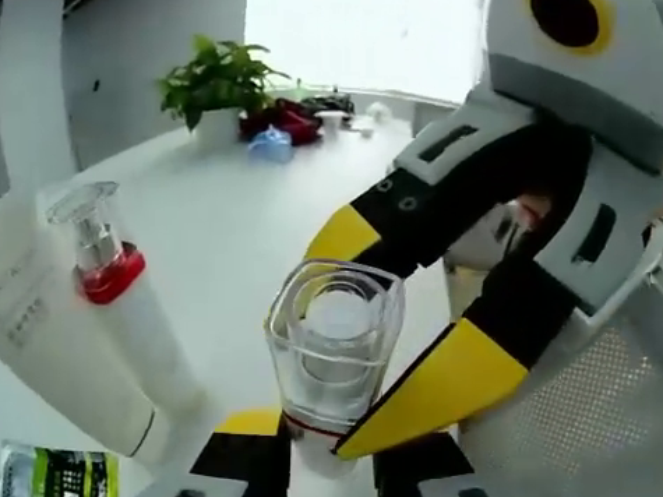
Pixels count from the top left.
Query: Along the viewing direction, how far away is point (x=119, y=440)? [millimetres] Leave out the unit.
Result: 104
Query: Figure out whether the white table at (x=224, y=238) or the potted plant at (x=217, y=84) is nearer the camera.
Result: white table
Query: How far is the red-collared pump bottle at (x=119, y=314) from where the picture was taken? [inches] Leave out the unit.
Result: 4.4
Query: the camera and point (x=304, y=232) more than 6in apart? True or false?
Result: true
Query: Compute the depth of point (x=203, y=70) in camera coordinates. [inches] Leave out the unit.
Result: 26.9
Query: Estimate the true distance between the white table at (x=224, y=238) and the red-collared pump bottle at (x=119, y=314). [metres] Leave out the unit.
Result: 0.277
